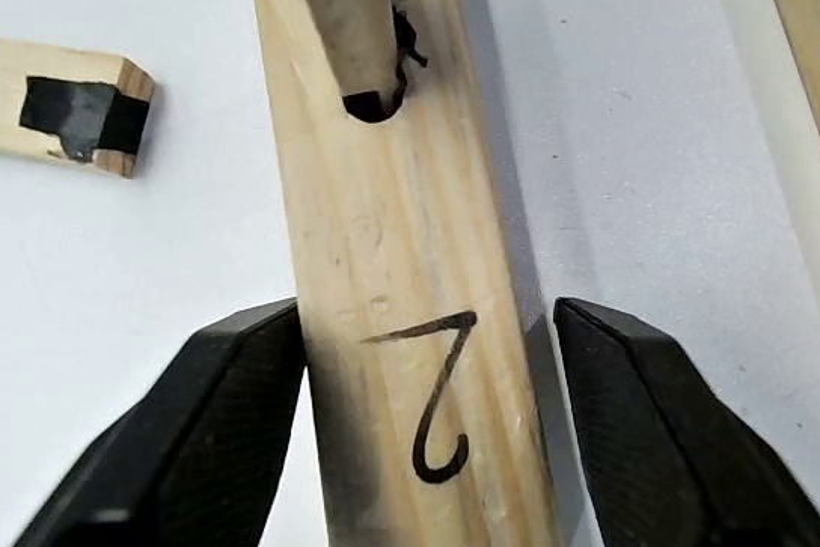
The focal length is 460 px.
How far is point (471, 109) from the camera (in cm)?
8.8
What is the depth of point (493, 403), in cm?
8.5
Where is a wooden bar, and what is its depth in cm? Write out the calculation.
Position in the image: (439, 504)
Opposite edges: (294, 254), (497, 226)
Size in the image = sqrt((497 - 294)**2 + (254 - 226)**2) = 205 px
Real size ~ 3.8 cm
Depth = focal length * real size / size in the image = 460 * 3.8 / 205 = 8.5 cm
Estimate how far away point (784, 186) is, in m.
0.110
